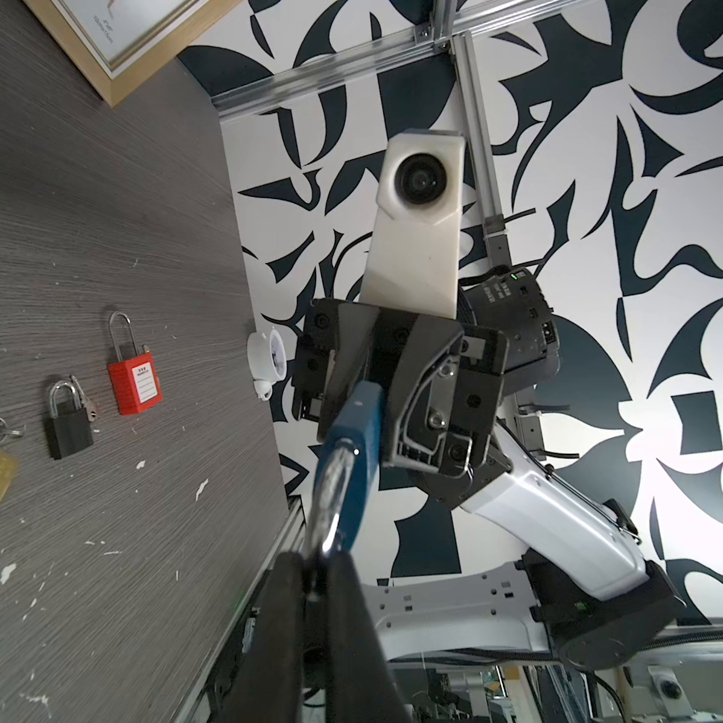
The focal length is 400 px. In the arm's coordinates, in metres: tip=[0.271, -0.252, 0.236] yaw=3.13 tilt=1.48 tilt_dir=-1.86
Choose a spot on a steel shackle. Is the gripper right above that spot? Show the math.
Steel shackle: pixel (328, 502)
Where the gripper would land: left of the image
Offset right in the image ≈ -0.013 m (measured in the arm's xy plane; from this camera angle, the point appears right of the landing spot)
Offset up in the image ≈ 0.011 m
Image right, in the arm's axes = (cos(yaw), sin(yaw)) = (cos(3.13), sin(3.13)) = (-1.000, 0.012)
Image up, in the arm's axes = (-sin(yaw), cos(yaw)) = (-0.012, -1.000)
Move = offset right * image right + offset up * image up = -0.013 * (-1.000, 0.012) + 0.011 * (-0.012, -1.000) = (0.013, -0.011) m
New position = tip + move = (0.271, -0.252) + (0.013, -0.011) = (0.284, -0.263) m
Length of the move = sqrt(0.013^2 + (-0.011)^2) = 0.017 m
Lined up (within 0.02 m)? 0.017 < 0.02, so yes
